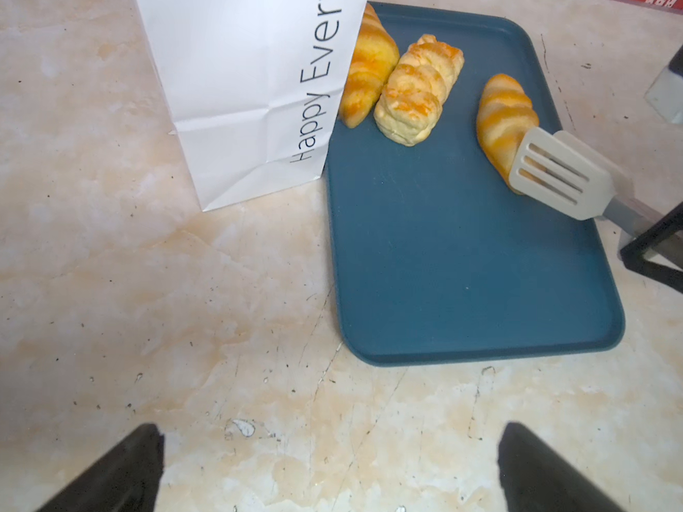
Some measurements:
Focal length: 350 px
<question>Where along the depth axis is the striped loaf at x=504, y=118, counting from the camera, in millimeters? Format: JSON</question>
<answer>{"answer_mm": 343}</answer>
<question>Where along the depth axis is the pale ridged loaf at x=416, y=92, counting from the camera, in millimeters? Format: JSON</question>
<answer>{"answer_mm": 321}</answer>
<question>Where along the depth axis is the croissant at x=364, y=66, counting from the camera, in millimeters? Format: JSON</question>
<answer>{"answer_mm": 326}</answer>
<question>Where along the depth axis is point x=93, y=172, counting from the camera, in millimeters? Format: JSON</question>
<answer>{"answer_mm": 290}</answer>
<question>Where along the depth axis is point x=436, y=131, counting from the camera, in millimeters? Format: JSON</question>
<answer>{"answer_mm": 366}</answer>
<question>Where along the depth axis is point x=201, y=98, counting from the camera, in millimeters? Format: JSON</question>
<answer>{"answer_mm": 188}</answer>
